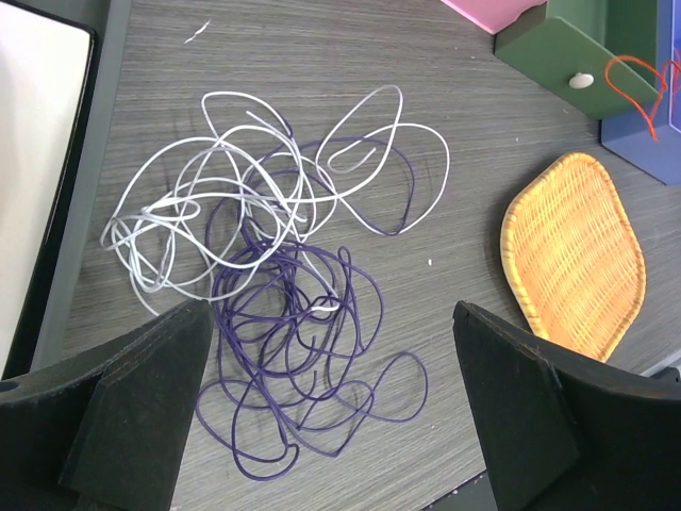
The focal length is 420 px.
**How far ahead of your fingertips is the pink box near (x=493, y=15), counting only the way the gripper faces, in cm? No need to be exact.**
34

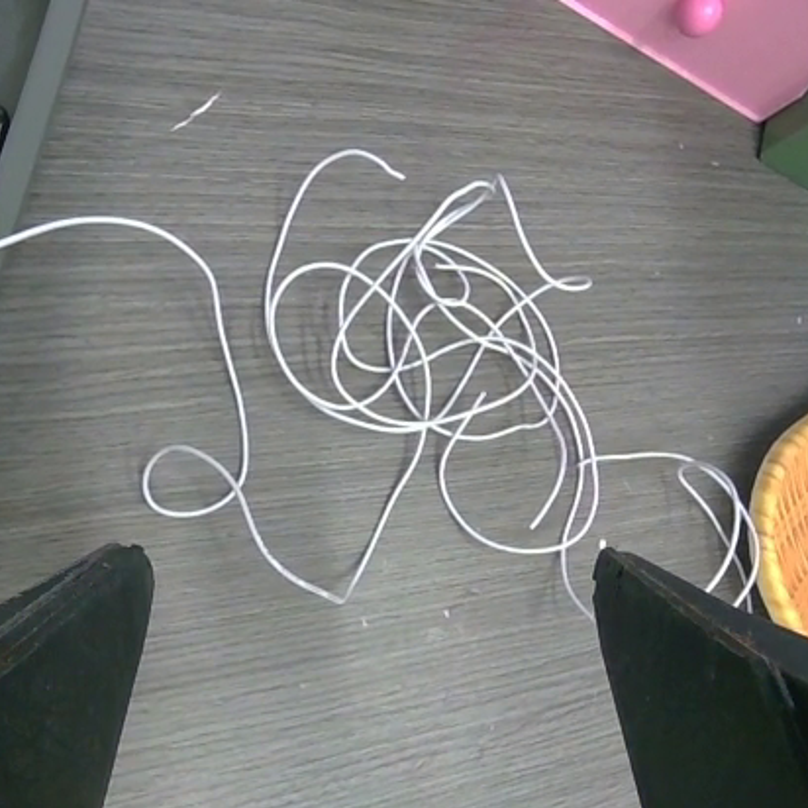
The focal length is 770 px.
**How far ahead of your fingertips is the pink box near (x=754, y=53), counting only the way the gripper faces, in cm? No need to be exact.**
30

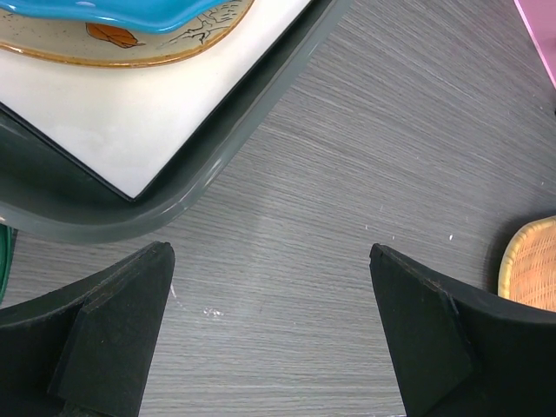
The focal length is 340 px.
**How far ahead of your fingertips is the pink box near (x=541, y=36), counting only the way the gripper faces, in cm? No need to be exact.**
30

